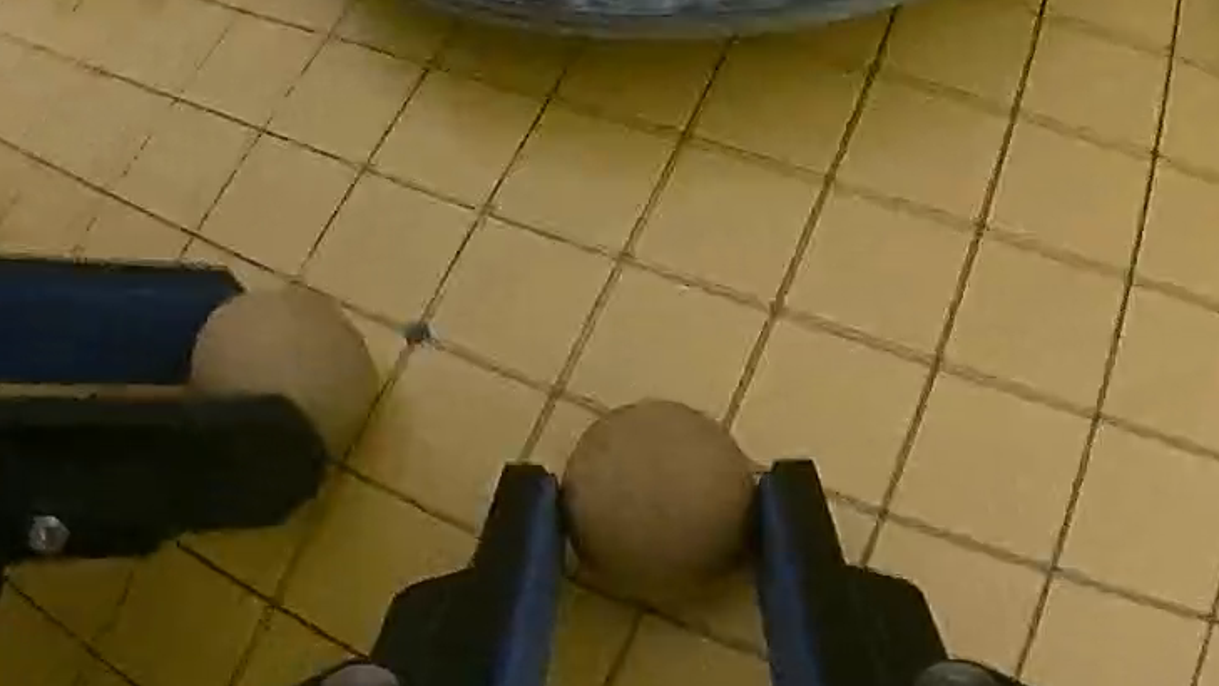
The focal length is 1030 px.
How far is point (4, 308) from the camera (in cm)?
11.8
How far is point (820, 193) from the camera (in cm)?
15.3
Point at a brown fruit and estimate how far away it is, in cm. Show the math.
Location: (657, 492)
Opposite edges: (642, 597), (669, 402)
Apparent span = √((669 - 642)² + (597 - 402)²) = 197 px
Real span ≈ 2.3 cm
Distance = focal length · real span / apparent span = 1030 · 2.3 / 197 = 12.0 cm
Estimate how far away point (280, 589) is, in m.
0.131
